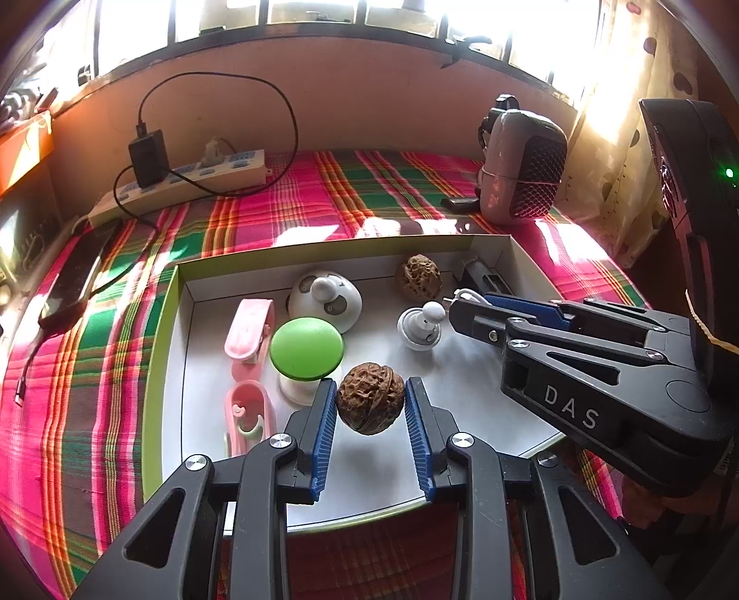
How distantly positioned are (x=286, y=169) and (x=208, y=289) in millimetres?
240

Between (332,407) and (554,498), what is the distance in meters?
0.083

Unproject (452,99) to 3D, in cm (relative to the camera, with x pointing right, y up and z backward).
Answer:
(14.1, 36.5, -36.6)

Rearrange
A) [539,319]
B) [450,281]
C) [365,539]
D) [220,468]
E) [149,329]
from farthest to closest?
[450,281] > [149,329] > [539,319] > [365,539] > [220,468]

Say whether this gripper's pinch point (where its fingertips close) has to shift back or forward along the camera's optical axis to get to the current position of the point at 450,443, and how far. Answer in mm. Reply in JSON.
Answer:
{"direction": "back", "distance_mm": 53}

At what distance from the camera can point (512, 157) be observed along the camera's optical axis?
0.215 m

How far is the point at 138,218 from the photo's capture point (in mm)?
238

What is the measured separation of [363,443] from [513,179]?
10.23 inches

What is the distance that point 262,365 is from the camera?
0.447 ft

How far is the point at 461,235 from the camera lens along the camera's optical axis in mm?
187

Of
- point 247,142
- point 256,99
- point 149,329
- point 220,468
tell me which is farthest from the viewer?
point 247,142

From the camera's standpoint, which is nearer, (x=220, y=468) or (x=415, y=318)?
(x=220, y=468)

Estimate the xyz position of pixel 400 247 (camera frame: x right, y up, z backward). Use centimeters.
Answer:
(2.0, 4.4, -18.2)

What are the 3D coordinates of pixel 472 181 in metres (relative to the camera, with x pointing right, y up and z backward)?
(0.153, 0.197, -0.370)

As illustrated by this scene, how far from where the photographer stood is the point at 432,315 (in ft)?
0.468

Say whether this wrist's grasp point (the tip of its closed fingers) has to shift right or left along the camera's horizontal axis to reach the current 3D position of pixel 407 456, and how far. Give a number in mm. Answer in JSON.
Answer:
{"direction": "right", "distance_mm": 18}

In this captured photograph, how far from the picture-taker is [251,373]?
0.131 meters

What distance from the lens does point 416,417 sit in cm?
9.3

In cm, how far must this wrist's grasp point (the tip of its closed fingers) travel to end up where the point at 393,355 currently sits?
3.4

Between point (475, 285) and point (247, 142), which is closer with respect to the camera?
point (475, 285)

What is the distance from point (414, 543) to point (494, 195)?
293 millimetres

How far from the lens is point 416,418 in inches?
3.63

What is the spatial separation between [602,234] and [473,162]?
0.452 meters

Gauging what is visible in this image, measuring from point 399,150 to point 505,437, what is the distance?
0.454m

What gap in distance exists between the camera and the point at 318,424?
87mm

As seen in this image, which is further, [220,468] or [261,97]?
[261,97]

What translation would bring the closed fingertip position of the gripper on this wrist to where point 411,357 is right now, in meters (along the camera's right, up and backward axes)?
(0.024, 0.010, -0.030)
